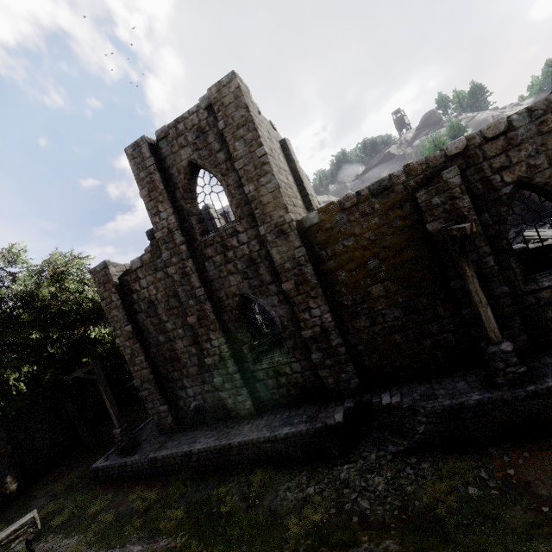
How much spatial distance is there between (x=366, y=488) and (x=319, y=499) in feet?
4.48

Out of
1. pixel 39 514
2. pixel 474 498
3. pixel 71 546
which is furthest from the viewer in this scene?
pixel 39 514

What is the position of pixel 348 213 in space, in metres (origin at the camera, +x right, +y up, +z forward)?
(2.57, 2.23, 9.86)

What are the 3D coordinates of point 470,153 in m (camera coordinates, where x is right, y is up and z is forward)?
(5.96, 3.77, 8.46)

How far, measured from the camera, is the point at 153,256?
12.8 meters

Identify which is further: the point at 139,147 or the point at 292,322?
the point at 139,147

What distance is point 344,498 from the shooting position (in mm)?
7645

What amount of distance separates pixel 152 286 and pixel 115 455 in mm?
8943

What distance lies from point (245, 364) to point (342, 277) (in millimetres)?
5666

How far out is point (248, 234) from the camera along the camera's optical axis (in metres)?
11.2

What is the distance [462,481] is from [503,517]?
1091 mm

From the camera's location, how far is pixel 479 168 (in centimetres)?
845

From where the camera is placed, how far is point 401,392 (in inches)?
370

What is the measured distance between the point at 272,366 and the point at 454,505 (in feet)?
22.7

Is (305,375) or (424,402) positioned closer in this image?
(424,402)

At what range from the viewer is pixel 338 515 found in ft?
23.8

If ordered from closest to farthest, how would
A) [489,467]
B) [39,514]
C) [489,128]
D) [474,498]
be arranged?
[474,498], [489,467], [489,128], [39,514]

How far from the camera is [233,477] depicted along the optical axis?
10.2 m

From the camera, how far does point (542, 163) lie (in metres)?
7.95

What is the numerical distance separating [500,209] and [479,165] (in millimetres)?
1482

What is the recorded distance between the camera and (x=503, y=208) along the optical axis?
838 centimetres

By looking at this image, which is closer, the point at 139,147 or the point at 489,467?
the point at 489,467

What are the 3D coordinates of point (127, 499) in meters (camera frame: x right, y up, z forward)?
(-6.07, -9.13, 11.26)
